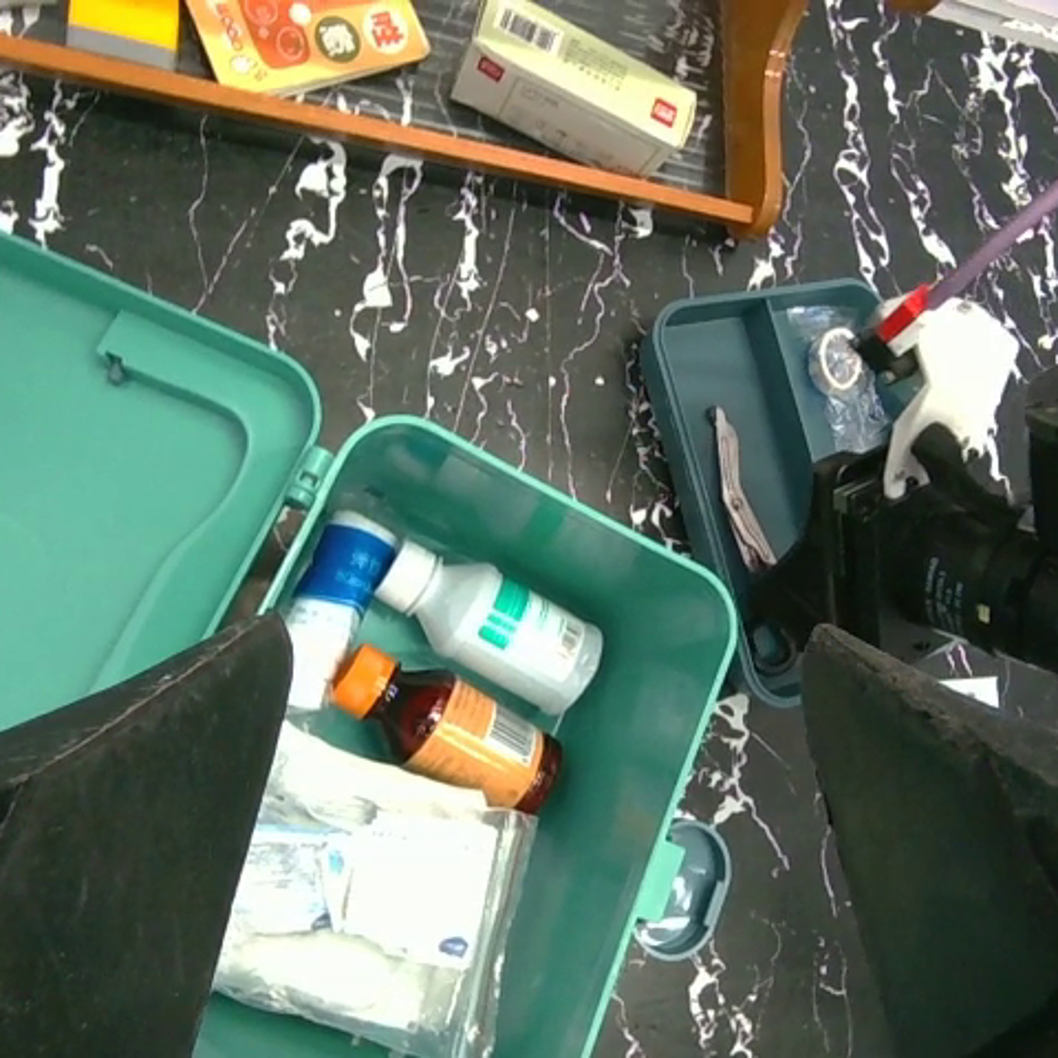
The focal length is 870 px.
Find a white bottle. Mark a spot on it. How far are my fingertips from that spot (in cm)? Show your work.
Where the fingertips would meet: at (540, 644), depth: about 14.9 cm
White bottle: at (481, 618), depth: about 36.6 cm
Forward = object depth - fingertip depth = 36.6 - 14.9 = 21.7 cm
Right of the fingertips: about -2.7 cm
Down from the fingertips: about 1.6 cm
Distance = sqrt(forward^2 + right^2 + down^2) = sqrt(21.7^2 + (-2.7)^2 + 1.6^2) = 21.9 cm
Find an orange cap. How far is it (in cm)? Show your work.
Position in the image: (369, 671)
Edges: (341, 708), (381, 652)
Size in pixels = sqrt((381 - 341)^2 + (708 - 652)^2) = 69 px
Real size: about 2.8 cm
Distance from the camera = focal length * real size / size in pixels = 870 * 2.8 / 69 = 35.3 cm
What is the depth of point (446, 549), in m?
0.389
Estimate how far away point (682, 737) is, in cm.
31.3
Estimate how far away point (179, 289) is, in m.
0.388
